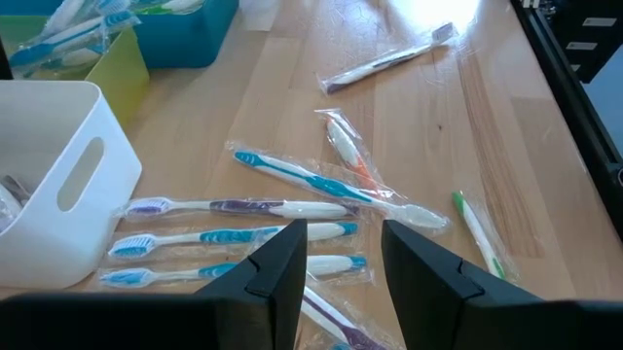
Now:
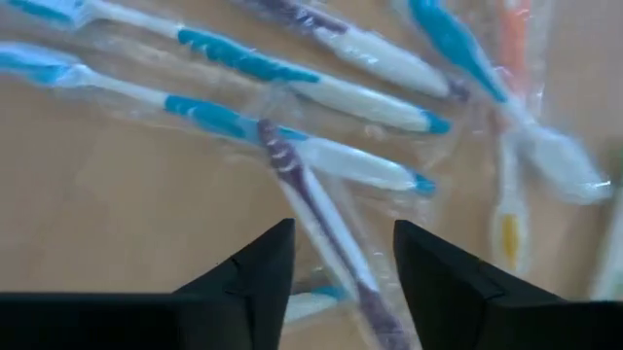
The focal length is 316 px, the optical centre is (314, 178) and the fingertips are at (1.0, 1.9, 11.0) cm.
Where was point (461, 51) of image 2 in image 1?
[341, 190]
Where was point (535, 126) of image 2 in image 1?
[397, 207]
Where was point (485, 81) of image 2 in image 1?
[361, 197]
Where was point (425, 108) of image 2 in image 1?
[339, 222]
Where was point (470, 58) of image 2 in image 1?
[347, 191]
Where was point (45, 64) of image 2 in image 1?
[132, 275]
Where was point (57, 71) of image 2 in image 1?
[137, 278]
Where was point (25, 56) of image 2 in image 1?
[120, 276]
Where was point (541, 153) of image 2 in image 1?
[407, 217]
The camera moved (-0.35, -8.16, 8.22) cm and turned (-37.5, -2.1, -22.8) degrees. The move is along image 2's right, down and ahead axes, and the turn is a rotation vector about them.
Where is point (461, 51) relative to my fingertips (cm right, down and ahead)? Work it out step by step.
Match in image 1: (341, 190)
Lens distortion: small
Corrected for the turn = (341, 190) rotated by (37.5, 2.1, 22.8) degrees = (399, -23)
Shift in y = -23 − 51 = -74 px
Pixels from centre = -23 − 178 = -201 px
Depth = (focal length × move down − pixels from centre × move ahead) ÷ shift = (316 × (-8.16) − (-201) × 8.22) ÷ (-74) = (-2578.56 − (-1652.22)) ÷ (-74) = -926.34 ÷ (-74) = 12.5 cm
Right of the camera = (x − centre x) × depth ÷ focal length = (461 − 314) × 12.5 ÷ 316 = 5.8 cm
Down from the camera = (y − centre y) × depth ÷ focal length = (51 − 178) × 12.5 ÷ 316 = -5.0 cm
Offset = (right, down, depth) − fingertips = (5.8, -5.0, 12.5) − (1.0, 1.9, 11.0) = (4.8, -6.9, 1.5) cm
If I closed now, would that point be between the fingertips? no
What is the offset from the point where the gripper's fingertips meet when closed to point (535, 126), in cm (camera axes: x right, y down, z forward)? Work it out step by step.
Match in image 1: (397, 207)
Lens distortion: small
Corrected for the turn = (397, 207) rotated by (37.5, 2.1, 22.8) degrees = (447, 26)
Shift in y = 26 − 126 = -100 px
Pixels from centre = 26 − 178 = -152 px
Depth = (focal length × move down − pixels from centre × move ahead) ÷ shift = (316 × (-8.16) − (-152) × 8.22) ÷ (-100) = (-2578.56 − (-1249.44)) ÷ (-100) = -1329.12 ÷ (-100) = 13.3 cm
Right of the camera = (x − centre x) × depth ÷ focal length = (535 − 314) × 13.3 ÷ 316 = 9.3 cm
Down from the camera = (y − centre y) × depth ÷ focal length = (126 − 178) × 13.3 ÷ 316 = -2.2 cm
Offset = (right, down, depth) − fingertips = (9.3, -2.2, 13.3) − (1.0, 1.9, 11.0) = (8.3, -4.1, 2.3) cm
If I closed now, would that point be between the fingertips? no
